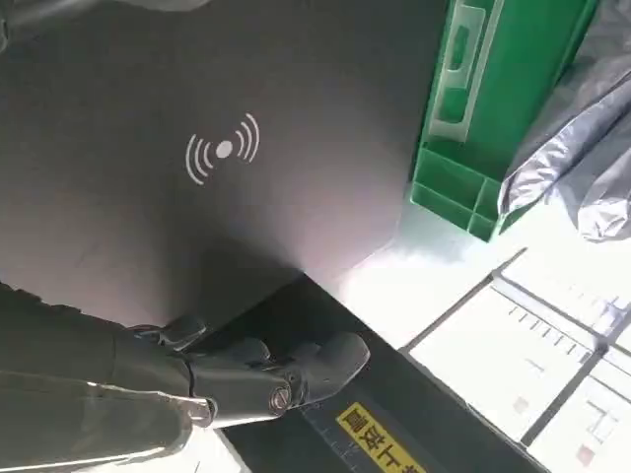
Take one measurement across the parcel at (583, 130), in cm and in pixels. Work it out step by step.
Actual size ≈ 13.6 cm
Edge pixels: (583, 37), (583, 237)
Size in the image = 237 − 37 = 200 px
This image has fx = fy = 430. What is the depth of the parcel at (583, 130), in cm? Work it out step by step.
Distance = focal length × actual size ÷ size in the image = 430 × 13.6 ÷ 200 = 29.2 cm
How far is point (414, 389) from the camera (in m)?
0.29
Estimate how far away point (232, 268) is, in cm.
31.9
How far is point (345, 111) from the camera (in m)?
0.30
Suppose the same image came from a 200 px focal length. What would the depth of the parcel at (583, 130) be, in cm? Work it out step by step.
Distance = focal length × actual size ÷ size in the image = 200 × 13.6 ÷ 200 = 13.6 cm
